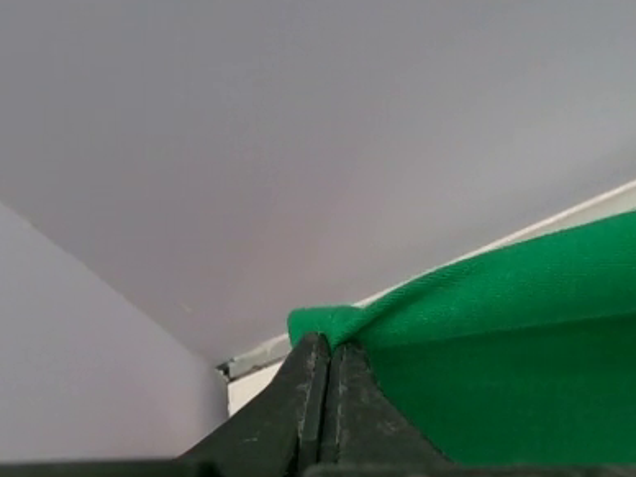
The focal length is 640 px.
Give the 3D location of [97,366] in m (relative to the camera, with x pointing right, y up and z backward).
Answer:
(-0.207, -0.121, -0.613)

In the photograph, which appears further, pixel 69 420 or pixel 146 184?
pixel 146 184

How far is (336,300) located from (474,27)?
35.4 centimetres

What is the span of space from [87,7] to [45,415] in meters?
0.320

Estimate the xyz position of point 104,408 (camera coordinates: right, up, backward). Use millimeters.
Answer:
(-196, -157, -595)

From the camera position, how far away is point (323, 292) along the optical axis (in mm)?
753

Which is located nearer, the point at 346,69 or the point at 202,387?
the point at 346,69

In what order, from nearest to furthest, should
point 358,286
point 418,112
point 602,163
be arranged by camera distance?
point 418,112, point 602,163, point 358,286

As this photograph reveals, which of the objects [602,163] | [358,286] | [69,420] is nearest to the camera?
[69,420]

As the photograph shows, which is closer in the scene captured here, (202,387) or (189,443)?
(189,443)

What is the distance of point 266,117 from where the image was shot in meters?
0.578

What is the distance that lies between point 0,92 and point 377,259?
400mm

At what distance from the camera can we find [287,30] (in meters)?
0.526

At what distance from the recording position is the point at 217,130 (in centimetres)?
58.1

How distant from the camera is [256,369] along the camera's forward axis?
78.3cm

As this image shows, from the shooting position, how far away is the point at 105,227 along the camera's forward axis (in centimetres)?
63.8

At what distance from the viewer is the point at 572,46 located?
0.569 m

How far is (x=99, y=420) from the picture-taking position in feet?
1.906

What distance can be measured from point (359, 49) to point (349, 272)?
272mm

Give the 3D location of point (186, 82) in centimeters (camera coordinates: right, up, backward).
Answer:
(-10.8, 12.8, -54.6)

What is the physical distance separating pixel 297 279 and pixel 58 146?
285 millimetres

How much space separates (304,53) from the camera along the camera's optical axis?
54.1 cm

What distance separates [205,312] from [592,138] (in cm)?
46.3
